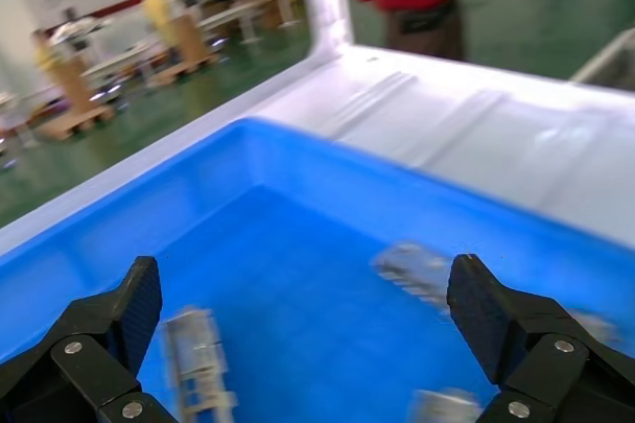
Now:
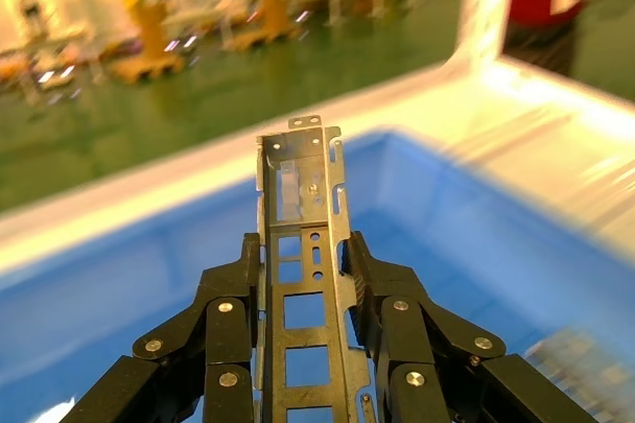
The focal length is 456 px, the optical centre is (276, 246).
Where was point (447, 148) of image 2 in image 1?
[315, 128]
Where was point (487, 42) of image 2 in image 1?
[337, 32]
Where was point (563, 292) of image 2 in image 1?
[391, 214]
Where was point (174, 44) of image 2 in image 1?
[100, 93]
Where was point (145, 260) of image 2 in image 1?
[57, 268]
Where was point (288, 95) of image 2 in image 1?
hidden
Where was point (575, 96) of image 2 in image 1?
[416, 63]
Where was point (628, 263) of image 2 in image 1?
[416, 177]
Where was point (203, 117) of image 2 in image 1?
hidden
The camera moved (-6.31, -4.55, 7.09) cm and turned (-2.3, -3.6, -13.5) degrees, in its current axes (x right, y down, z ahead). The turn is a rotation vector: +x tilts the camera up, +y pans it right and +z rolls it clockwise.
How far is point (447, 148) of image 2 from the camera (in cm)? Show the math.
Same point in image 1: (315, 128)
Lens distortion: small
Without the rotation = (315, 128) rotated by (2.3, 3.6, 13.5) degrees = (374, 123)
Shift in x = 374 − 447 = -73 px
Pixels from centre = 374 − 276 = 98 px
Depth = (focal length × move right − pixels from centre × move ahead) ÷ shift = (456 × (-6.31) − 98 × 7.09) ÷ (-73) = (-2877.36 − 694.82) ÷ (-73) = -3572.18 ÷ (-73) = 48.9 cm
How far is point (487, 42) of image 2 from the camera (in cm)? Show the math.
Same point in image 1: (337, 32)
Lens distortion: small
Without the rotation = (337, 32) rotated by (2.3, 3.6, 13.5) degrees = (420, 31)
Shift in x = 420 − 487 = -67 px
Pixels from centre = 420 − 276 = 144 px
Depth = (focal length × move right − pixels from centre × move ahead) ÷ shift = (456 × (-6.31) − 144 × 7.09) ÷ (-67) = (-2877.36 − 1020.96) ÷ (-67) = -3898.32 ÷ (-67) = 58.2 cm
